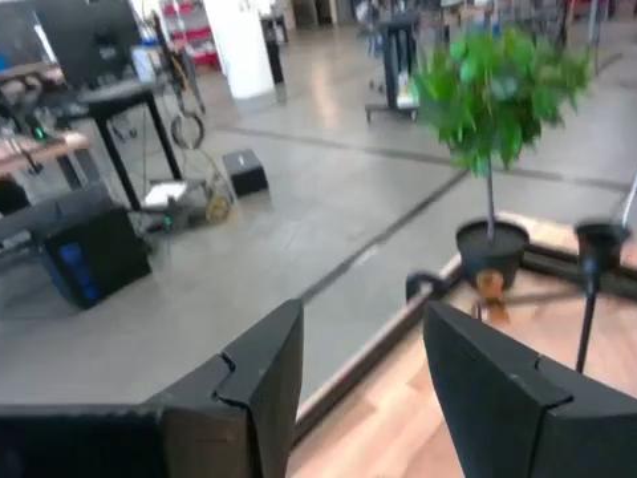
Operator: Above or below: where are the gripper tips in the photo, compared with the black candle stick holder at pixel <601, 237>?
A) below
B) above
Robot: A) below
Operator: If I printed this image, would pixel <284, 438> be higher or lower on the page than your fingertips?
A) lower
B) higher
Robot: A) lower
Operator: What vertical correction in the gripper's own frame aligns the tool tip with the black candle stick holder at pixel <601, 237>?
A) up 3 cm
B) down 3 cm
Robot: B) down 3 cm
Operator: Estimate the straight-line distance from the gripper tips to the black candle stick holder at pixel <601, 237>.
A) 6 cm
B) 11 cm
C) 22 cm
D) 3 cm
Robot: C) 22 cm
